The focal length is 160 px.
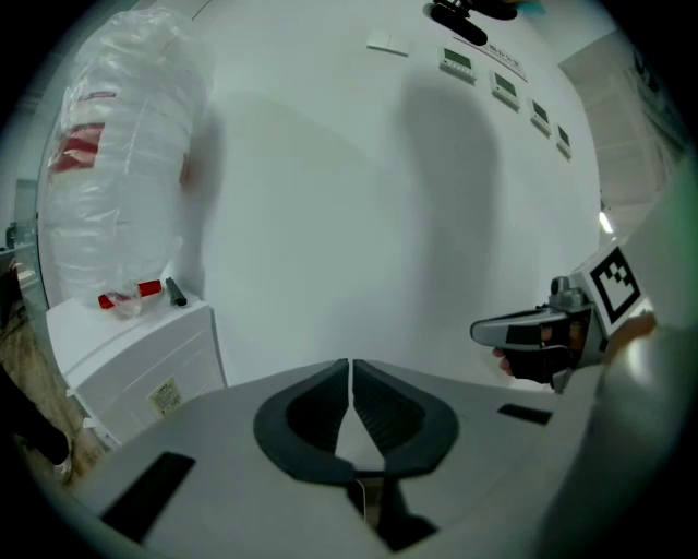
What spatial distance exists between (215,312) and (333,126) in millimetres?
426

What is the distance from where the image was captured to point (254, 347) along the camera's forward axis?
12.23 inches

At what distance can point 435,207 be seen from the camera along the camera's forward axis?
245 millimetres

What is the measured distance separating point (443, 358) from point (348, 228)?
335 millimetres

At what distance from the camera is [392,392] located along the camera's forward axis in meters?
0.069

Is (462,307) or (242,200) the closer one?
(242,200)

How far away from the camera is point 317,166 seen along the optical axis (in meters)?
0.232

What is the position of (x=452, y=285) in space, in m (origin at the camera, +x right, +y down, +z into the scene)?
(0.188, 0.012, 0.275)

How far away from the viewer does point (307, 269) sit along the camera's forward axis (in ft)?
0.888

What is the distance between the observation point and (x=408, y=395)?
6.1 centimetres

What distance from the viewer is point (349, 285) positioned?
27.6cm

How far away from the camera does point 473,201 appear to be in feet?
0.783

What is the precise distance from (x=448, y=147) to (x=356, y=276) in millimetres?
285

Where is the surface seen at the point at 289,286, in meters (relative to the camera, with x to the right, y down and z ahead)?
(-0.105, 0.013, 0.278)

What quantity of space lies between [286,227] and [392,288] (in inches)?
8.08

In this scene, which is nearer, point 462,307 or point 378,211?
point 378,211
